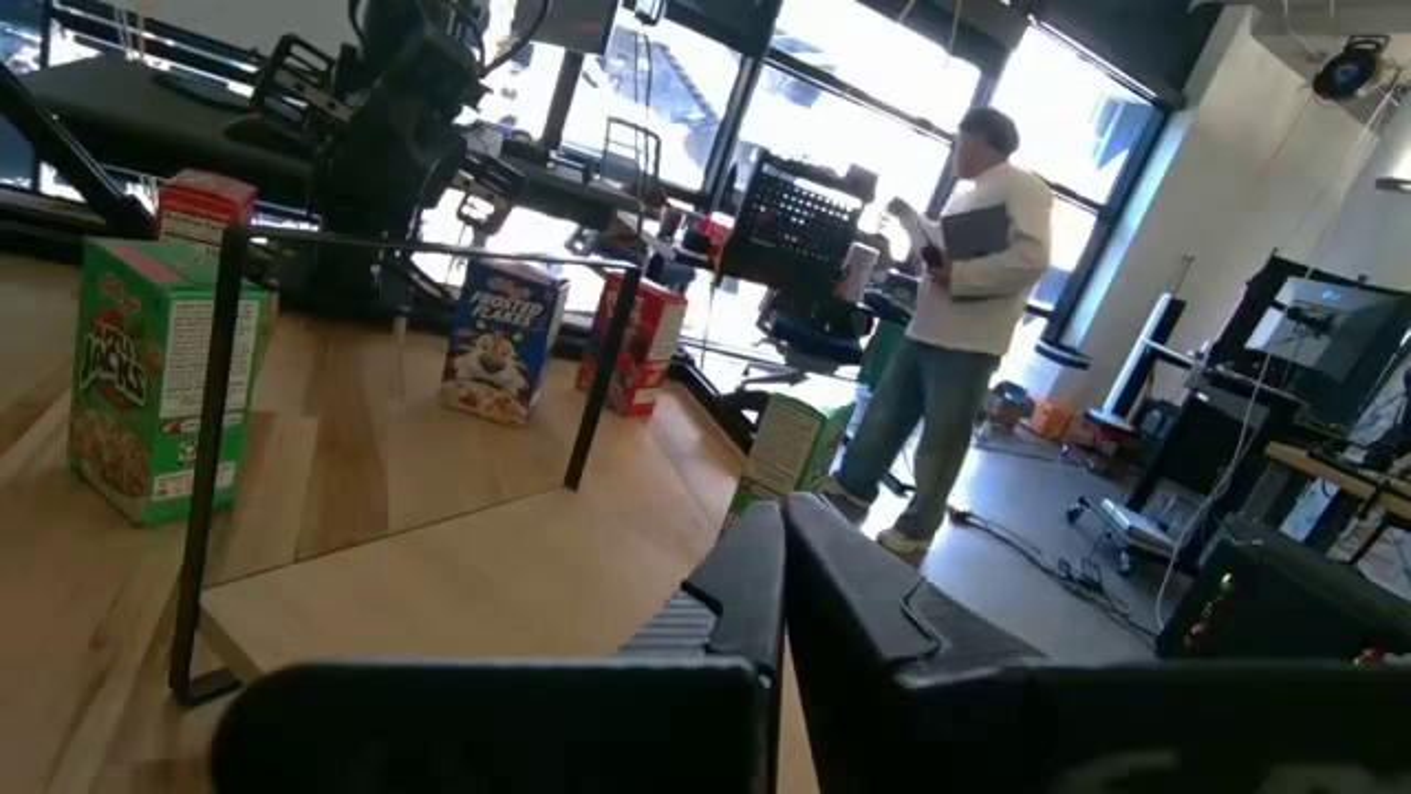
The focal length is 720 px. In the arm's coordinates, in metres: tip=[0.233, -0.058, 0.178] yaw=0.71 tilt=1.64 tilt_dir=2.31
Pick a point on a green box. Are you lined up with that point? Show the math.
Green box: at (805, 420)
Going straight down, the gripper lands: below the picture
Gap right in the picture ≈ 0.074 m
Gap up in the picture ≈ 0.347 m
Picture right, in the arm's axes = (cos(yaw), sin(yaw)) = (cos(0.71), sin(0.71)) = (0.758, 0.652)
Picture up, in the arm's axes = (-sin(yaw), cos(yaw)) = (-0.652, 0.758)
Move = gap right × picture right + gap up × picture up = 0.074 × (0.758, 0.652) + 0.347 × (-0.652, 0.758) = (-0.170, 0.311) m
Target = tip + move = (0.233, -0.058) + (-0.170, 0.311) = (0.063, 0.253) m
Length of the move = √((-0.170)² + 0.311²) = 0.354 m
Lined up (within 0.02 m)? 0.354 ≥ 0.02, so no
